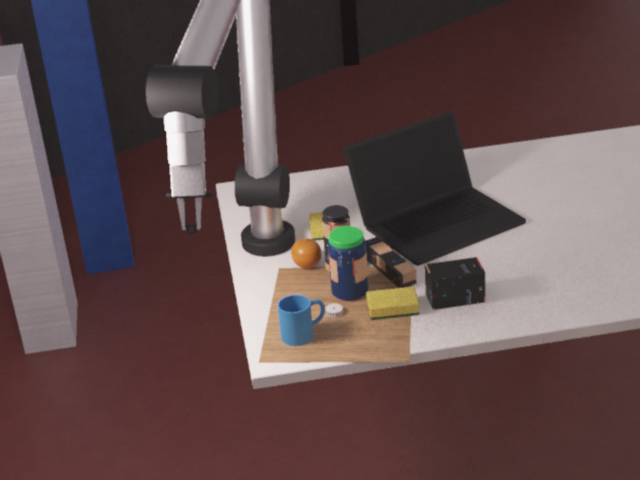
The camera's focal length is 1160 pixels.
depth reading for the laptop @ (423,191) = 9.5 feet
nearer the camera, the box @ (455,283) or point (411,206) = the box @ (455,283)
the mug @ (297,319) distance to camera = 7.8 feet
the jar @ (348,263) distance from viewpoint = 8.2 feet
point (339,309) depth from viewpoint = 8.2 feet
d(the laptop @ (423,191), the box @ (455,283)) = 1.5 feet
